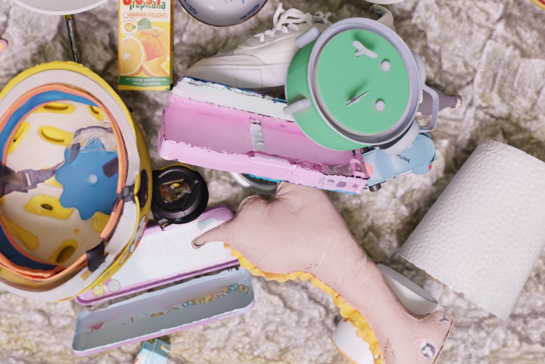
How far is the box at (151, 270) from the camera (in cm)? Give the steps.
Opposite edges: (73, 338), (253, 286)
Actual span ≈ 21.9 cm
Span in the image = √((253 − 73)² + (338 − 286)²) = 187 px
Focal length ≈ 600 px
Distance from the camera = focal length × actual span ÷ span in the image = 600 × 21.9 ÷ 187 = 70.3 cm
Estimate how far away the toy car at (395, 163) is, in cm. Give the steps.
Opposite edges: (367, 172), (435, 149)
Actual span ≈ 8.5 cm
Span in the image = √((435 − 367)² + (172 − 149)²) = 72 px
Distance from the camera = focal length × actual span ÷ span in the image = 600 × 8.5 ÷ 72 = 70.8 cm
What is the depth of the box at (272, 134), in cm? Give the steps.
Opposite edges: (162, 114), (363, 159)
Actual span ≈ 21.8 cm
Span in the image = √((363 − 162)² + (159 − 114)²) = 206 px
Distance from the camera = focal length × actual span ÷ span in the image = 600 × 21.8 ÷ 206 = 63.5 cm
